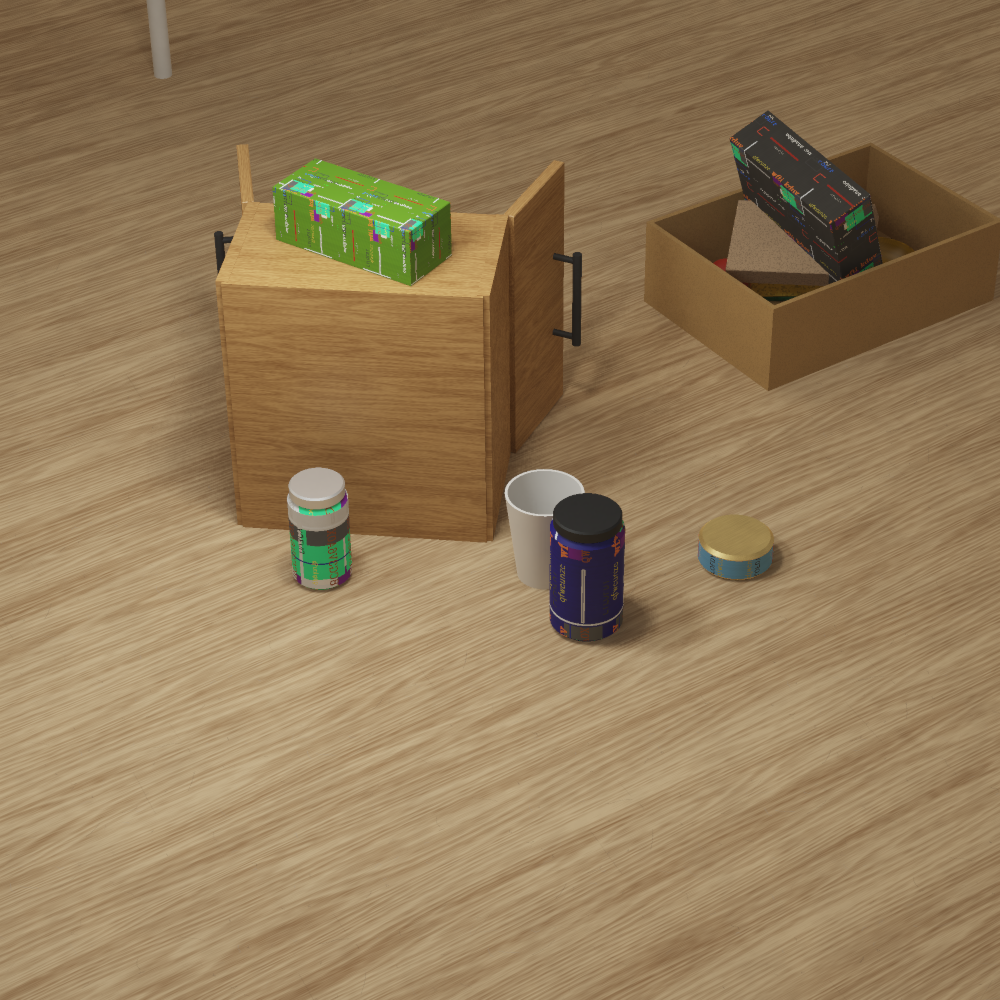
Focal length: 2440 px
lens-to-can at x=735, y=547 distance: 2.73 m.
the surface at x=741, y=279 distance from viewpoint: 3.15 m.
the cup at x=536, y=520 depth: 2.66 m.
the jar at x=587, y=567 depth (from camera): 2.59 m.
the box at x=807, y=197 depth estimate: 3.00 m.
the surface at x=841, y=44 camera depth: 3.83 m.
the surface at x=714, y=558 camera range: 2.73 m.
